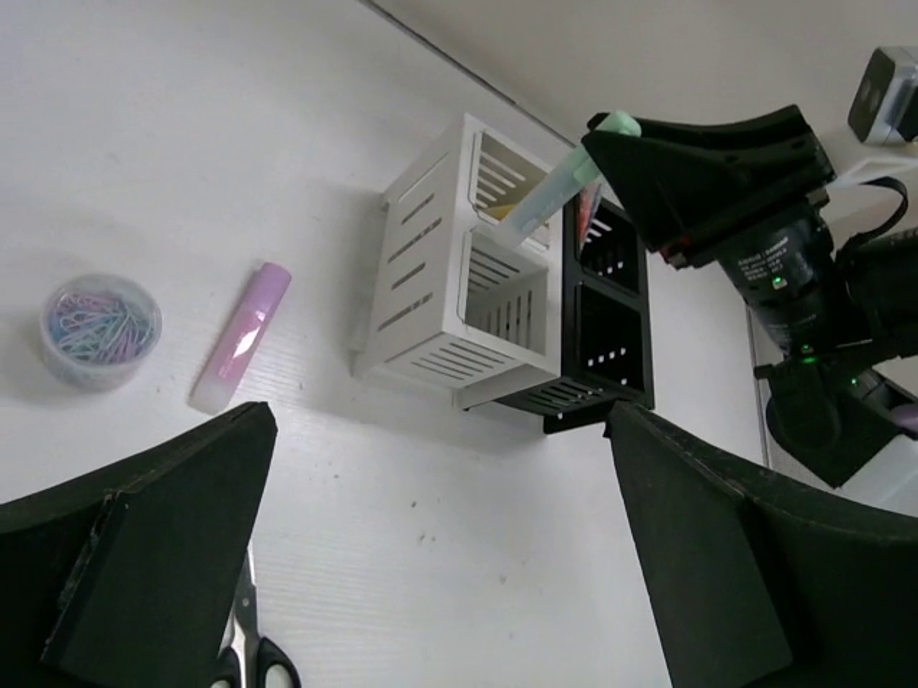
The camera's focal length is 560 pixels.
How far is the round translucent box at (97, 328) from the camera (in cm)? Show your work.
Actual size ≈ 7.1 cm
Edge pixels: (63, 380), (130, 280)
Size in the image = √((130 − 63)² + (380 − 280)²) = 120 px
Distance = focal length × actual size / size in the image = 560 × 7.1 / 120 = 33.1 cm
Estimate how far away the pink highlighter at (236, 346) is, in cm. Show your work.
Actual size ≈ 11.8 cm
Edge pixels: (204, 410), (277, 266)
Size in the image = √((277 − 204)² + (410 − 266)²) = 161 px
Distance = focal length × actual size / size in the image = 560 × 11.8 / 161 = 41.0 cm
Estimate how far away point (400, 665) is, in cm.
41.2
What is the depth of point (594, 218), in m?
0.520
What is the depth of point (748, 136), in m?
0.323
